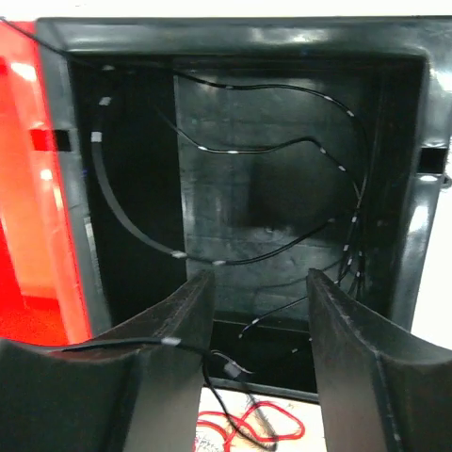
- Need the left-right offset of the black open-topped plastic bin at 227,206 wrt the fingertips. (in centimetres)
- Estimate: 1.8 centimetres to the left.
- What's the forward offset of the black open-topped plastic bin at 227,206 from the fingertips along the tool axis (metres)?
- 0.055 metres along the approach axis.
